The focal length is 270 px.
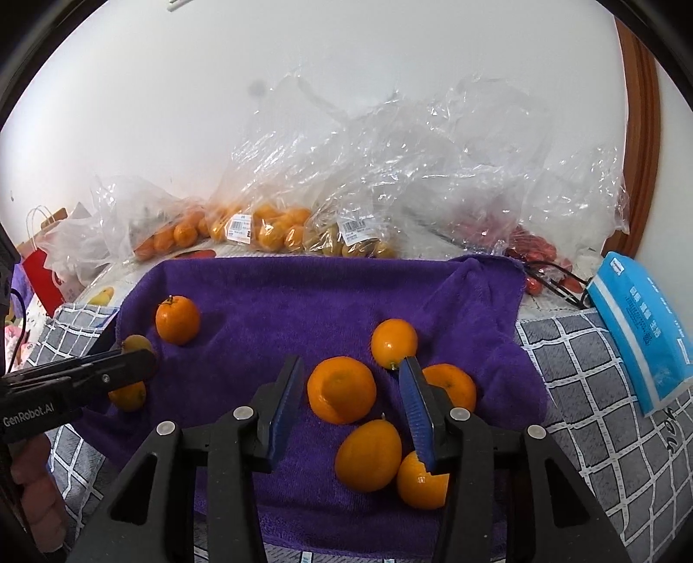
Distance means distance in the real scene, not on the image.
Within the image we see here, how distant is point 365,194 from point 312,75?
20.9 centimetres

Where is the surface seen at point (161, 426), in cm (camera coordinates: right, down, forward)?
(-6.0, 4.1, 6.1)

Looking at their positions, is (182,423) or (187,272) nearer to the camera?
(182,423)

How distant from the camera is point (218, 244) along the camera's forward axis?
357 millimetres

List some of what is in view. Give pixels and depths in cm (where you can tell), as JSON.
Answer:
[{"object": "bag", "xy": [532, 251], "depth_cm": 24.7}, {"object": "grey checked cloth", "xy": [584, 389]}, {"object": "blue tissue pack", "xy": [640, 328]}]

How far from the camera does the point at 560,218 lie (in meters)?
0.255

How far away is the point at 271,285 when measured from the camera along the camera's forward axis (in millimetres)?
245

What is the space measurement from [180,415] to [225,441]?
127 mm

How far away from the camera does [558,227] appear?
25.8cm

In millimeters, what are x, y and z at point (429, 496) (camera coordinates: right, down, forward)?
(35, 91, 92)

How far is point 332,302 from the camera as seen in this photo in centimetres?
23.1

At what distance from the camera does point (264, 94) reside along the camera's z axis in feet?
0.960

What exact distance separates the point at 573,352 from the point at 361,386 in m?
0.184

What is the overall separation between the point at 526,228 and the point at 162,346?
1.362ft

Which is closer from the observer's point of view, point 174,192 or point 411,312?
point 411,312

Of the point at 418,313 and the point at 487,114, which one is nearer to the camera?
the point at 487,114

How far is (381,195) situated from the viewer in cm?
25.7

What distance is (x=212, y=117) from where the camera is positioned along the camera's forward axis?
0.315 m
